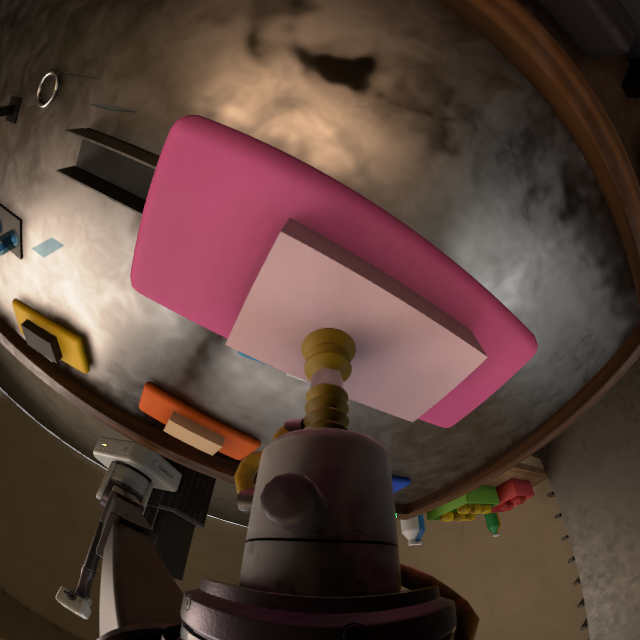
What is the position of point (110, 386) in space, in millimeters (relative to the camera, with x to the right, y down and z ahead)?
(-478, 152, 487)

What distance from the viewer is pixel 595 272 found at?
0.959ft

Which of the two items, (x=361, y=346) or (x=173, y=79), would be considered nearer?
(x=361, y=346)

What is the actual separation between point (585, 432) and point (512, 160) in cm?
216.6

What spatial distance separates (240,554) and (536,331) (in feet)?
17.696

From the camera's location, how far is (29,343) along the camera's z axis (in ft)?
1.234

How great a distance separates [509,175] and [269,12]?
33.1cm

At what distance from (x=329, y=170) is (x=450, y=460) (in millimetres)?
697

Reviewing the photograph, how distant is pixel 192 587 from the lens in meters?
2.525

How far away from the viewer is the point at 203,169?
0.335 feet

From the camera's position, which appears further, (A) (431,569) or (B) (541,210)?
(A) (431,569)

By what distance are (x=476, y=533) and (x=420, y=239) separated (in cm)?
351.8

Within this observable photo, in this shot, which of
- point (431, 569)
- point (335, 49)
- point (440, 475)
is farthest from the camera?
point (431, 569)

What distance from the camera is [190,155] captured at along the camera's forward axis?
0.322ft

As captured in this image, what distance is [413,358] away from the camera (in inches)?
4.98

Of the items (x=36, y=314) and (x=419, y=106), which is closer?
(x=419, y=106)

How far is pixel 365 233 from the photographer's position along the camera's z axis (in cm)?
11.8

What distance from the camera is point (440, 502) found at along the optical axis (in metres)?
0.687

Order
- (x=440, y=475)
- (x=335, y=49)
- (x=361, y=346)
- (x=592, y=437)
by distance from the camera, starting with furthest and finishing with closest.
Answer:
(x=592, y=437)
(x=440, y=475)
(x=335, y=49)
(x=361, y=346)

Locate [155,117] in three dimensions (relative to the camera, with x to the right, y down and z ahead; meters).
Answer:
(-0.192, -0.237, 0.218)

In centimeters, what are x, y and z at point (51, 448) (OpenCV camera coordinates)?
(-460.3, 220.3, 270.6)

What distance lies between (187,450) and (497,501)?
1.729 meters

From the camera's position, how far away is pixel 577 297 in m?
0.321
